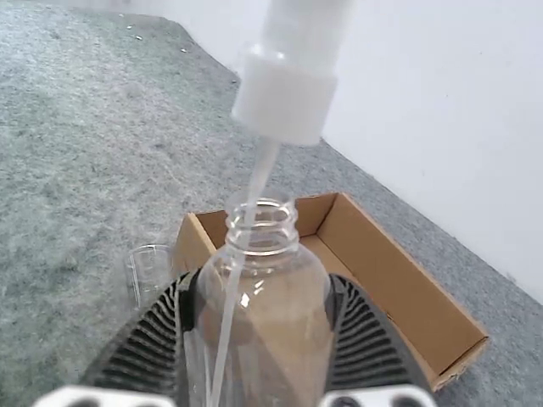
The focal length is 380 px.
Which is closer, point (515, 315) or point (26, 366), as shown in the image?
point (26, 366)

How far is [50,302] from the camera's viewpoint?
0.705 feet

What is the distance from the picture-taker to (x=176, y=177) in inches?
13.74

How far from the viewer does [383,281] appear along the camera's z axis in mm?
320

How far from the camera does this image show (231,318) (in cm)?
10.8

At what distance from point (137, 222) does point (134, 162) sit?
0.080 m

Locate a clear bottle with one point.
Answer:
[259, 288]

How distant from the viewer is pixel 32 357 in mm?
190

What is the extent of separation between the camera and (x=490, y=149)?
403 mm

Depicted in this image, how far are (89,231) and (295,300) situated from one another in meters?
0.206

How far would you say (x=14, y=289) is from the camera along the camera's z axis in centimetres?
21.3

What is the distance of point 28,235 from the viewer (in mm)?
242

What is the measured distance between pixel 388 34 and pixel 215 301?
1.389 ft

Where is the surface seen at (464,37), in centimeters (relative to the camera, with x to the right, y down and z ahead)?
(18.7, -16.8, 38.8)

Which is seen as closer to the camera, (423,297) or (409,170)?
(423,297)

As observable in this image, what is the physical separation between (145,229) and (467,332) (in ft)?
0.795

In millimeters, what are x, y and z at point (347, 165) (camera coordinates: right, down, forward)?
(92, -52, 515)
